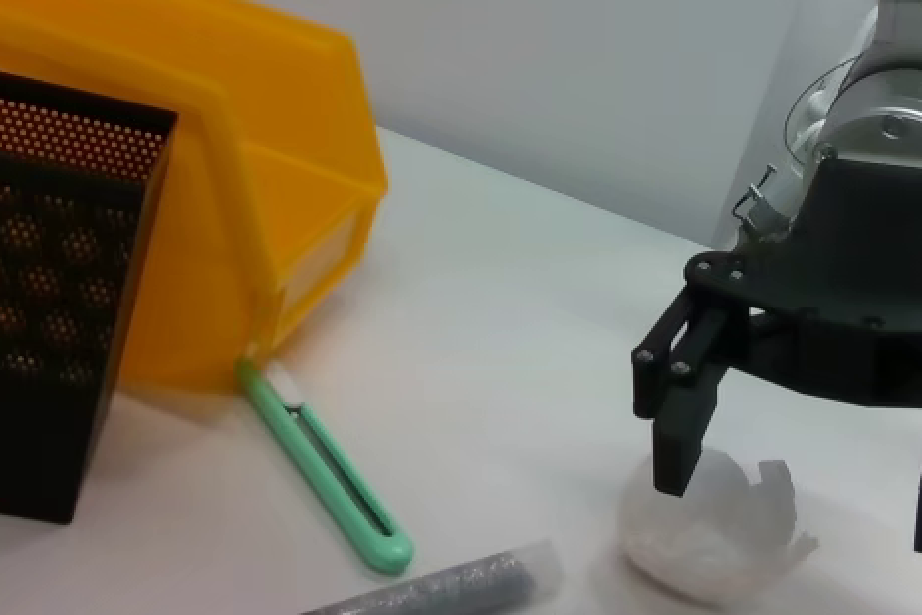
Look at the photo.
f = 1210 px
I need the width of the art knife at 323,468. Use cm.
1.6 cm.
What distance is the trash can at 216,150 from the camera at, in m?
0.404 m.
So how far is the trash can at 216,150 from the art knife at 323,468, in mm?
113 mm.
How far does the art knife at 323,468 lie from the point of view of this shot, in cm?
41.1 cm.
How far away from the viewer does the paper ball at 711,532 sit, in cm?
42.5 cm.
